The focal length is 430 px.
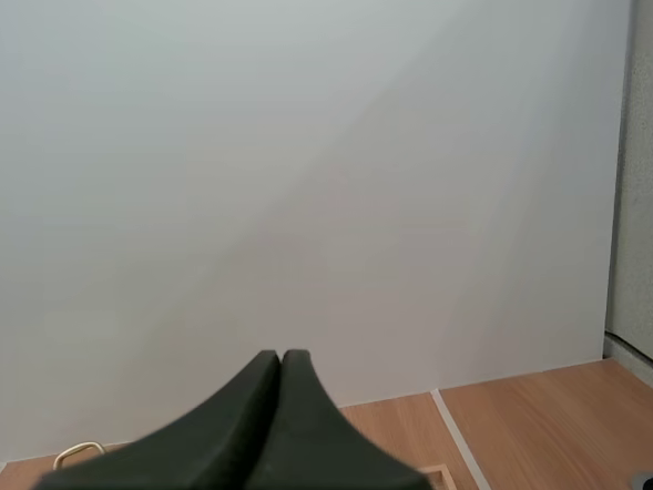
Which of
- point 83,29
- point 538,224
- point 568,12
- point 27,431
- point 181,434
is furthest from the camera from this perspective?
point 27,431

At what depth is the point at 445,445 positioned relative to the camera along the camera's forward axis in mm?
523

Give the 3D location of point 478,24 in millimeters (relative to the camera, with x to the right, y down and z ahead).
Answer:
(167, -241, 469)

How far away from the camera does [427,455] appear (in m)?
0.512

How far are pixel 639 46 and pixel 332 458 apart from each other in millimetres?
611

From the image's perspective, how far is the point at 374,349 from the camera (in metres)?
0.592

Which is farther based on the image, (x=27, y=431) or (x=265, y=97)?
(x=27, y=431)

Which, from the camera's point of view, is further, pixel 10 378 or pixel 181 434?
pixel 10 378

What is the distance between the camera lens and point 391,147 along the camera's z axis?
0.504 m

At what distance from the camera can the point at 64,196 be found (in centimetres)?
49.2

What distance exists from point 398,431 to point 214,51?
508 mm

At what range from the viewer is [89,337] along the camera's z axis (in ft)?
1.809

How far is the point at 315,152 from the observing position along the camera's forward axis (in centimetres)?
49.8

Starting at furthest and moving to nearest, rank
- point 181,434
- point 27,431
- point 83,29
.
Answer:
point 27,431
point 83,29
point 181,434

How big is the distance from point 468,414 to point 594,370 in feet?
0.678

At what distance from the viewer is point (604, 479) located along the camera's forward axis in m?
0.443

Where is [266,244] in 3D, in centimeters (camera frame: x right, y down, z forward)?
(-7.3, -0.1, 52.9)

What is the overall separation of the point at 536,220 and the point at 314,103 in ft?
1.042

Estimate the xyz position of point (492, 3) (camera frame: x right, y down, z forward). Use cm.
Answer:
(18.1, -26.2, 46.4)

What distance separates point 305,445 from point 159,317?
1.749 feet

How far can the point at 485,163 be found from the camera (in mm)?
520

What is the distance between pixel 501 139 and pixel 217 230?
357 millimetres

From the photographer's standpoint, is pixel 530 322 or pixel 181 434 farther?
pixel 530 322
